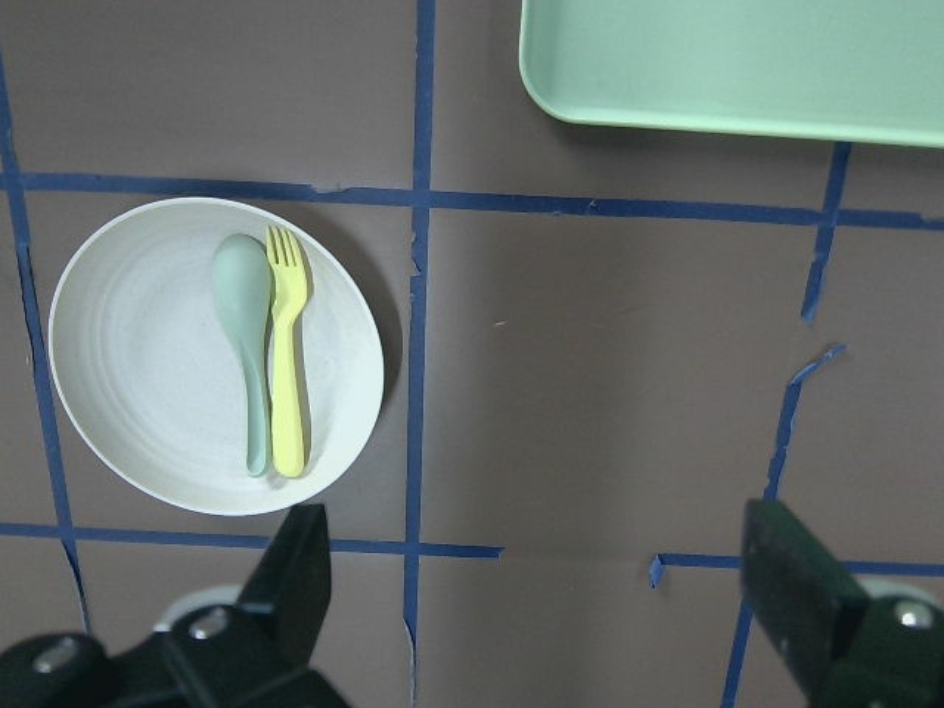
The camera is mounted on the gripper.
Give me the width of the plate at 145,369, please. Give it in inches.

7.9 inches

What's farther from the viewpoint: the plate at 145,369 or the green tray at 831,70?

the plate

